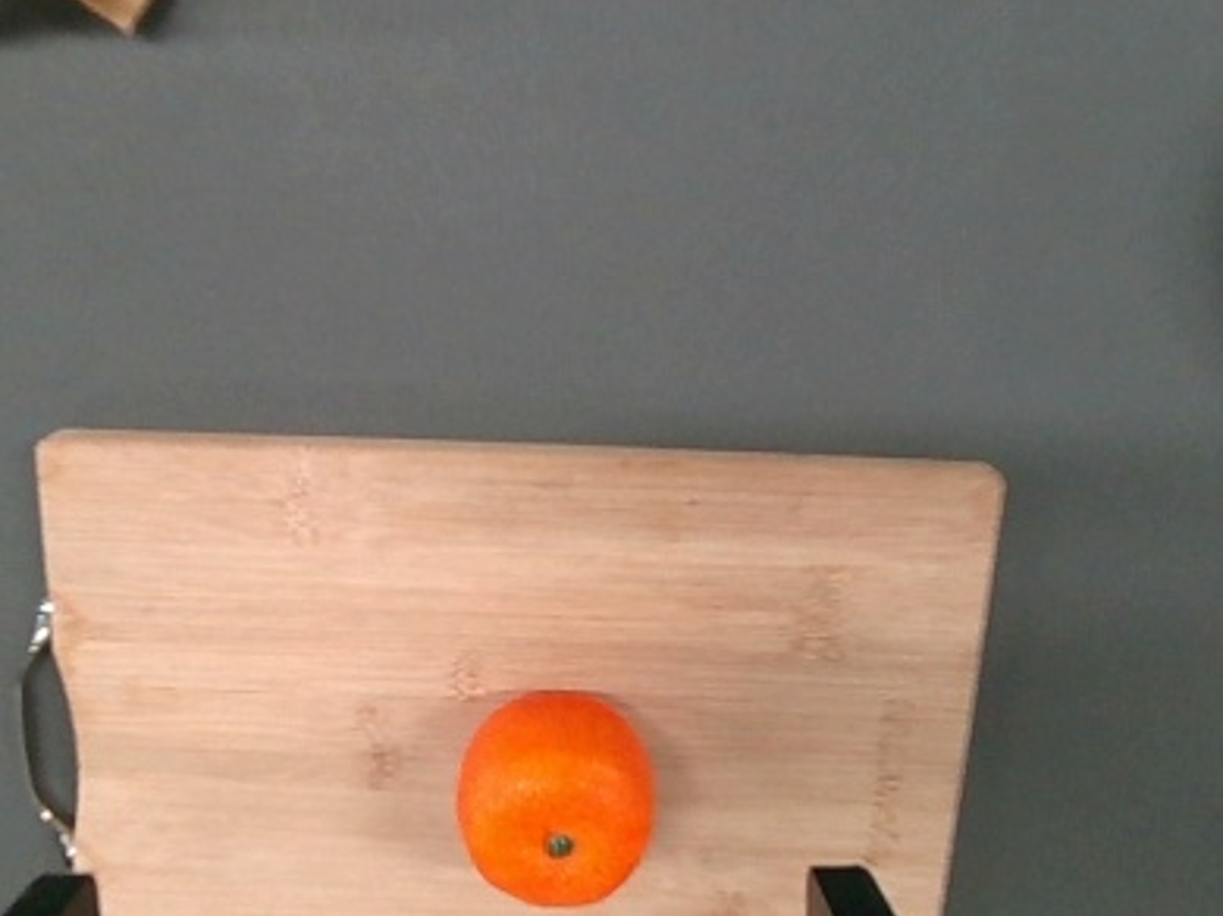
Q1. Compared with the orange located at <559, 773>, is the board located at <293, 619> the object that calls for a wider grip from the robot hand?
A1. yes

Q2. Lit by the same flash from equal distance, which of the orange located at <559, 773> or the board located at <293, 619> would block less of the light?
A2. the orange

